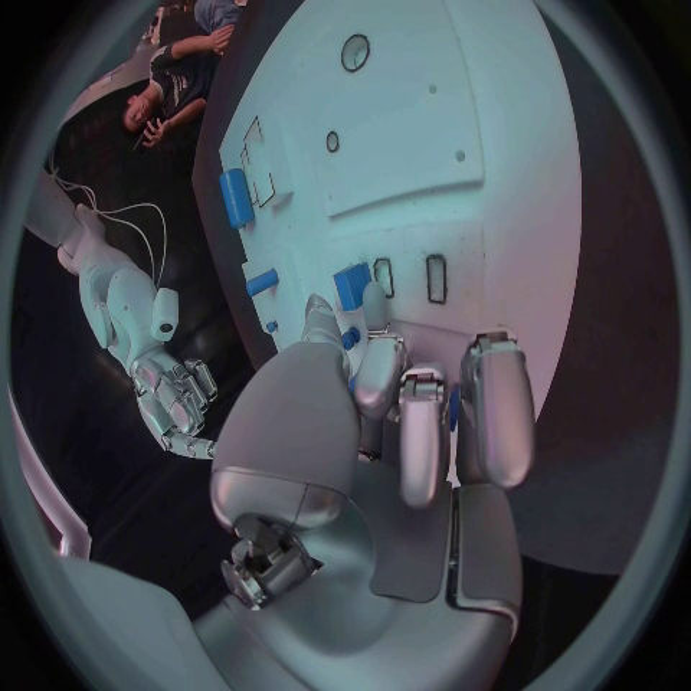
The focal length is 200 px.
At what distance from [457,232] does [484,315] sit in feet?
0.141

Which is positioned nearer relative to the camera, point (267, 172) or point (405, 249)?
point (405, 249)

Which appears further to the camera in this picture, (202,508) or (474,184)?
(202,508)

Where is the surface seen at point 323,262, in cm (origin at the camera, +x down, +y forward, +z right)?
(-6.2, 17.3, -2.3)

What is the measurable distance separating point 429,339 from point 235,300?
0.473 meters

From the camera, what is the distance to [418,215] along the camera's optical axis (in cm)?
10.1

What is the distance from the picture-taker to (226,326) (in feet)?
3.065

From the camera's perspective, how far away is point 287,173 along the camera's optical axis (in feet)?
0.488

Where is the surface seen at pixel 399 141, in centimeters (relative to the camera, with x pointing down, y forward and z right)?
(-8.9, 8.2, 2.8)

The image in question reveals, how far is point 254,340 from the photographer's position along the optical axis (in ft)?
1.477

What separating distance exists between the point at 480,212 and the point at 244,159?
23.7 cm

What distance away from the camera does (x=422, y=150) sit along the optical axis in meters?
0.077

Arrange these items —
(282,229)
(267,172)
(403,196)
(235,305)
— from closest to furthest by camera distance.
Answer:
1. (403,196)
2. (267,172)
3. (282,229)
4. (235,305)

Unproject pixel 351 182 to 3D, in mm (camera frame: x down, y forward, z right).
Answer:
(-87, 112, 2)

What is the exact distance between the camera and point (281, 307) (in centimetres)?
24.0

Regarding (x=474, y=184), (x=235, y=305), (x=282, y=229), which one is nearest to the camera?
(x=474, y=184)

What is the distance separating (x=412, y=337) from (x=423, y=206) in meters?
0.075

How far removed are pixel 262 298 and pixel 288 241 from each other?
0.102 m

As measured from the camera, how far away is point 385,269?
0.125 m

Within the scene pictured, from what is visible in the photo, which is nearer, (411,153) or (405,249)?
(411,153)

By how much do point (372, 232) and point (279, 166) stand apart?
0.108 metres

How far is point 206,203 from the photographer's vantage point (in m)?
0.356

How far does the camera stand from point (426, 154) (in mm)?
77
